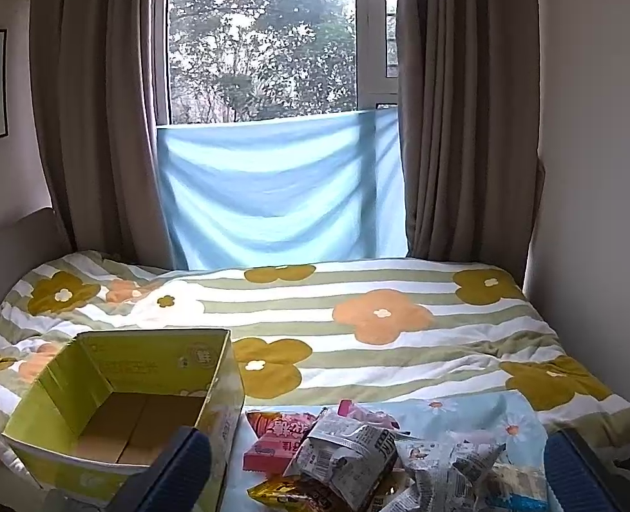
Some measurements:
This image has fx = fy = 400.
The camera's distance to the spot at x=239, y=241 comes out to 154 cm.
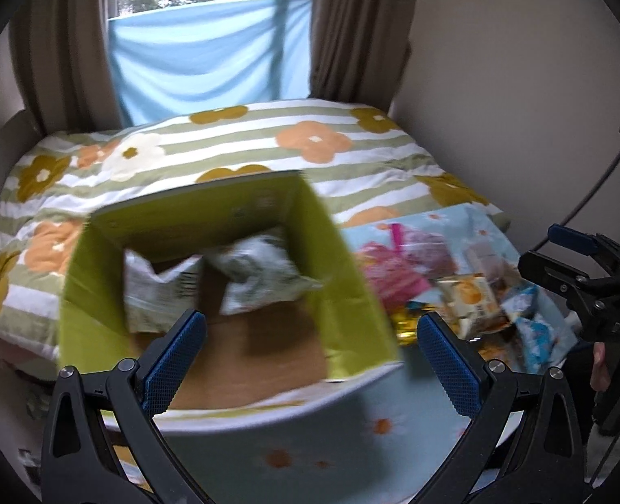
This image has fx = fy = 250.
The camera's distance to the spot at x=265, y=211 comes out to 29 cm.
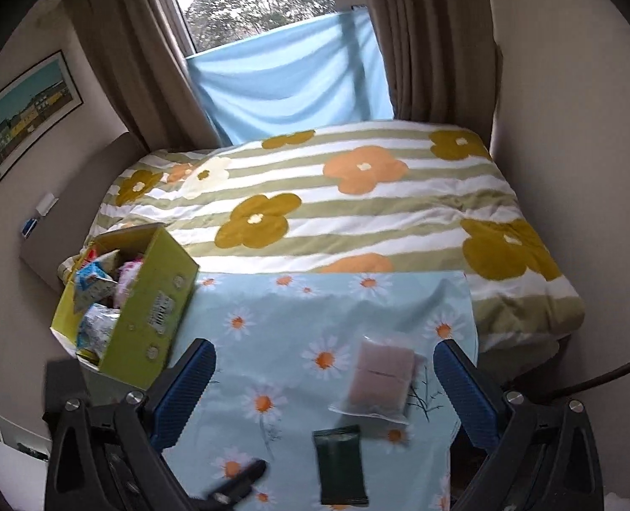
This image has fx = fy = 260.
The camera's distance to the spot at x=274, y=369 comes out to 26 cm.
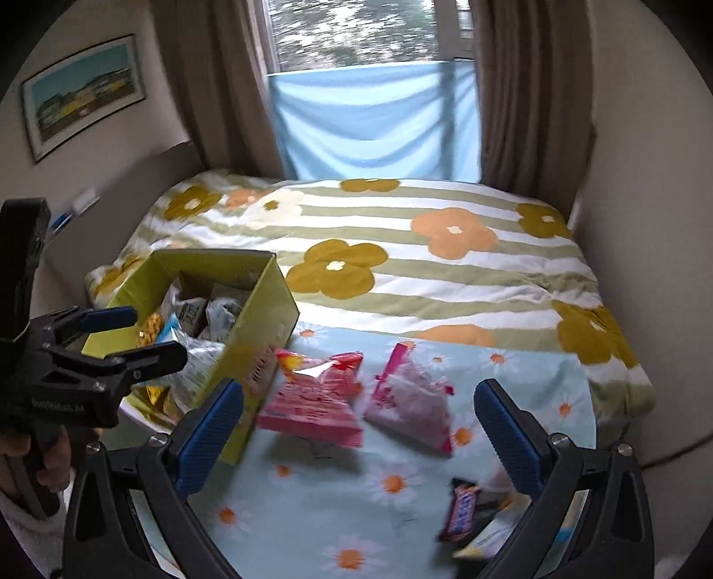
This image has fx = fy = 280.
The camera's distance to the spot at x=192, y=419 comes out to 7 cm.
